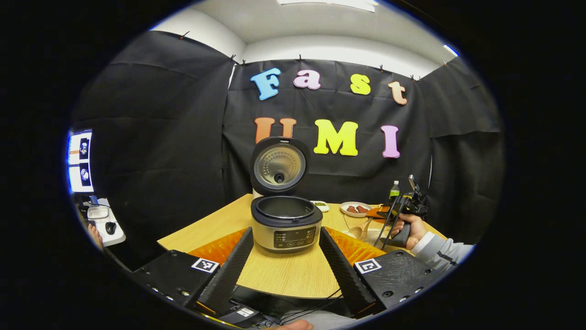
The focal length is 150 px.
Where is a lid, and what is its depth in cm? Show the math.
Location: (279, 154)
Opposite edges: (252, 164), (306, 168)
Apparent size = sqrt((306 - 252)^2 + (168 - 164)^2) = 54 px
Actual size ≈ 19.6 cm
Distance from the camera = focal length * actual size / apparent size = 150 * 19.6 / 54 = 54.4 cm
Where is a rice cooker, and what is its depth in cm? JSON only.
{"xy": [275, 237], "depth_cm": 35.2}
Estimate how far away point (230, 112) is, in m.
1.038
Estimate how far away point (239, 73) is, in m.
1.028
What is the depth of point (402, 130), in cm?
91.7
